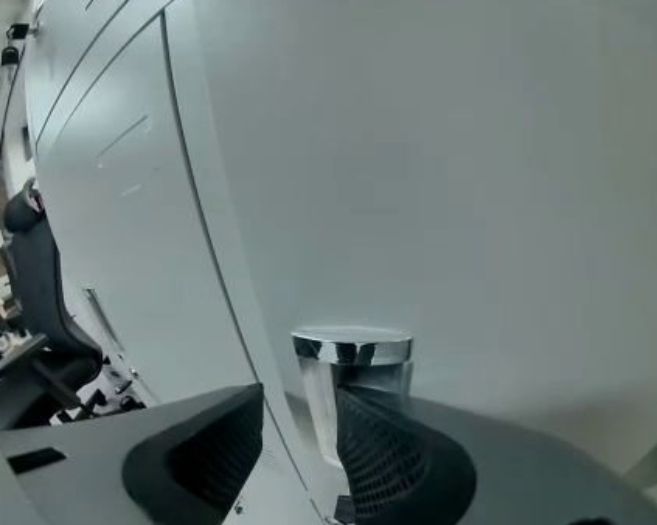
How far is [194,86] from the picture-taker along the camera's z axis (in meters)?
0.070

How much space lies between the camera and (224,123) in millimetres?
74

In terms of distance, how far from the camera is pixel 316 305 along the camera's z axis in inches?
3.68

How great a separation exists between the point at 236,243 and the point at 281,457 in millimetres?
202

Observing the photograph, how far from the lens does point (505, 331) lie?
0.240 feet

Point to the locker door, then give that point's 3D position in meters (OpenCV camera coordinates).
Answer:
[486, 146], at (0.044, -0.032, 0.056)

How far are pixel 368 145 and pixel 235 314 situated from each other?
9.6 centimetres

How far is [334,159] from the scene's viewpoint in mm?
70

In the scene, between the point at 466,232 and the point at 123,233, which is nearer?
the point at 466,232

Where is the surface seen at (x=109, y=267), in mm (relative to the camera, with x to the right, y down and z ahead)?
(-175, 2, 141)

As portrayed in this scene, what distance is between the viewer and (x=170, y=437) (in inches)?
1.70

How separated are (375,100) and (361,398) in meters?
0.102

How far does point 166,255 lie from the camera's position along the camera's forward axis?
0.110 meters

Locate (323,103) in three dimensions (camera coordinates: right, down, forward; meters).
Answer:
(0.000, -0.048, 0.064)

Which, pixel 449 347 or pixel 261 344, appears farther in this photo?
pixel 261 344

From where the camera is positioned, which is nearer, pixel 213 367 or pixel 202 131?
pixel 202 131

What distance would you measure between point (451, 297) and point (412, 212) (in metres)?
0.032

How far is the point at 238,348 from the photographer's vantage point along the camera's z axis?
122 mm
